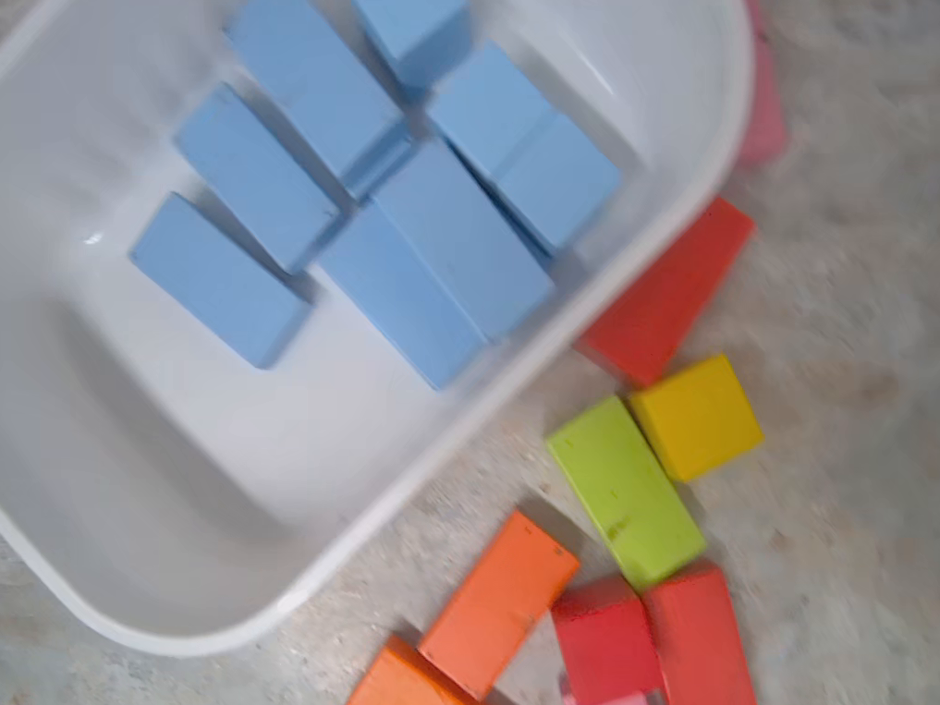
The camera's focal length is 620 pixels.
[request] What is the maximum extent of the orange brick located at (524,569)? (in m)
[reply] 0.060 metres
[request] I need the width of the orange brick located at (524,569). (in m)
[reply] 0.029 metres
